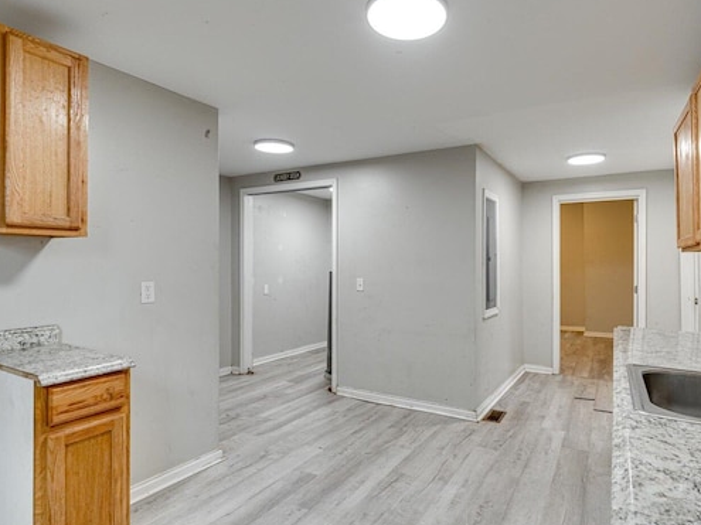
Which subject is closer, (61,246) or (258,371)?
(61,246)

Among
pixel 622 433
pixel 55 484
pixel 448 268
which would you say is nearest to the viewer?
pixel 622 433

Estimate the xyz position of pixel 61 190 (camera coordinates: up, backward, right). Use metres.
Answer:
(0.31, -2.00, -1.23)

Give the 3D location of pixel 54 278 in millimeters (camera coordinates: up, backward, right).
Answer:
(-72, -2225, -1391)

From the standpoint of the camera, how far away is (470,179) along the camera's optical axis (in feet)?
12.1

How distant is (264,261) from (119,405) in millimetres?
4018

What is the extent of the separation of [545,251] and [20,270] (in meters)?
4.91

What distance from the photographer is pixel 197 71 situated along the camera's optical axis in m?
2.46

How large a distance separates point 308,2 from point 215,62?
789 millimetres

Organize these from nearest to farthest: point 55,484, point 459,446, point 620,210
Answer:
1. point 55,484
2. point 459,446
3. point 620,210

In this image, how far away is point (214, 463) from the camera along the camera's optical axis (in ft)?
9.65

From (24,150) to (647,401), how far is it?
2.48m

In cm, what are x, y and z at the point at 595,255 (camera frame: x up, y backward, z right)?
(13, -738, 434)

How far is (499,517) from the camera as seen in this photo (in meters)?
2.23

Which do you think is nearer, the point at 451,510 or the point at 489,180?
the point at 451,510

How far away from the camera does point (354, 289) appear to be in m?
4.35

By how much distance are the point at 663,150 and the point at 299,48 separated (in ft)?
11.4

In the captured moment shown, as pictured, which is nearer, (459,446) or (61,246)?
(61,246)

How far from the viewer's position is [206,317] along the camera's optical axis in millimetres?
2941

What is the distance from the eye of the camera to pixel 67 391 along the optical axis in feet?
5.49

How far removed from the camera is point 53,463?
1.64 meters

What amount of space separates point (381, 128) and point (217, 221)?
4.56 feet

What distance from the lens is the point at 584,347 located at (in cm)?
644
